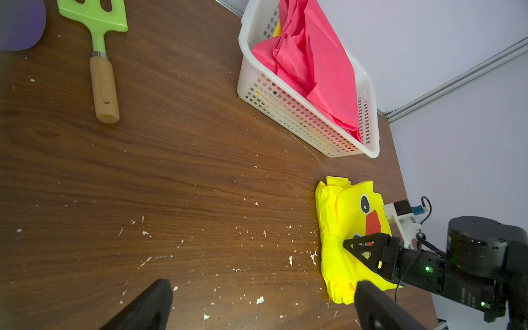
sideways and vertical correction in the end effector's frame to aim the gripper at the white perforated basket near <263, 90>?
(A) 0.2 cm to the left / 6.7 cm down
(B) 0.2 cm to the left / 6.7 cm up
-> (B)
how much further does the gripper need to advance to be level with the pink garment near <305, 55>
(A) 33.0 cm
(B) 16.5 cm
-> (A)
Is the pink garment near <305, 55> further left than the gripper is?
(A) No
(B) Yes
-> (A)
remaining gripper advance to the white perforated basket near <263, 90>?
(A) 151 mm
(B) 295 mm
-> (B)
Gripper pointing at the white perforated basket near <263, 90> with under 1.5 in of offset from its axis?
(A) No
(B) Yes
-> (A)
